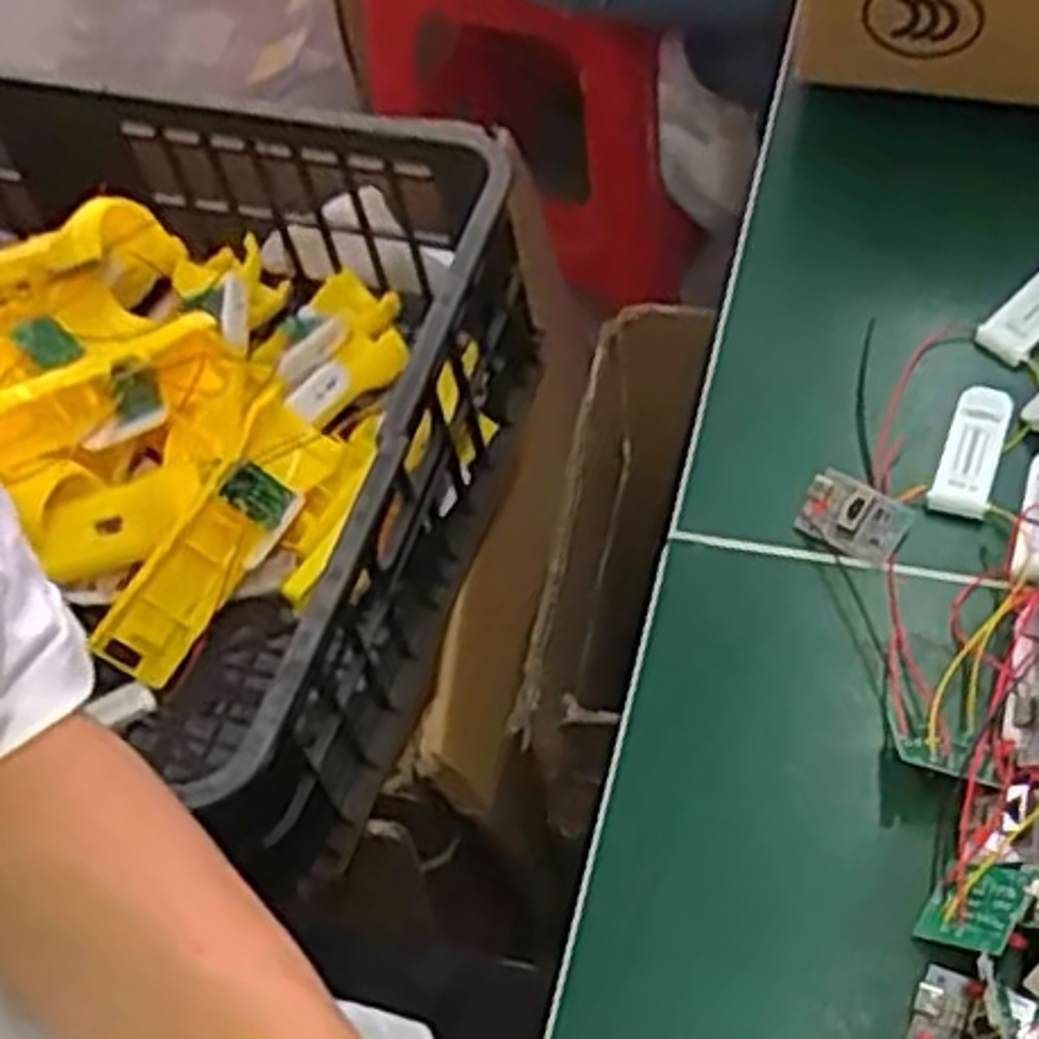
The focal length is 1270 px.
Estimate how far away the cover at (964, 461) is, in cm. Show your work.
Opposite edges: (989, 386), (952, 517)
True span: about 5.0 cm
Span in pixels = sqrt((989 - 952)^2 + (517 - 386)^2) = 136 px
Distance from the camera = focal length * true span / span in pixels = 1270 * 5.0 / 136 = 46.7 cm
